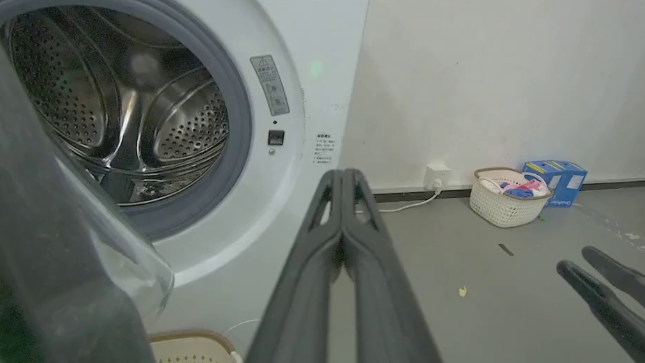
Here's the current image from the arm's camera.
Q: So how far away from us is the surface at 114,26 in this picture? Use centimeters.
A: Depth: 65.4 centimeters.
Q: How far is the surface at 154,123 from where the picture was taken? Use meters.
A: The surface at 154,123 sits about 0.798 meters away.
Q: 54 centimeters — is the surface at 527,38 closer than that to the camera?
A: No.
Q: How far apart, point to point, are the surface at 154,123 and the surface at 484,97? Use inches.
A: approx 42.5 inches
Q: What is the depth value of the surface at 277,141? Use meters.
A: Its depth is about 0.484 meters.
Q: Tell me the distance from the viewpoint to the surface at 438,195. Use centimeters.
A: Around 141.0 centimeters.
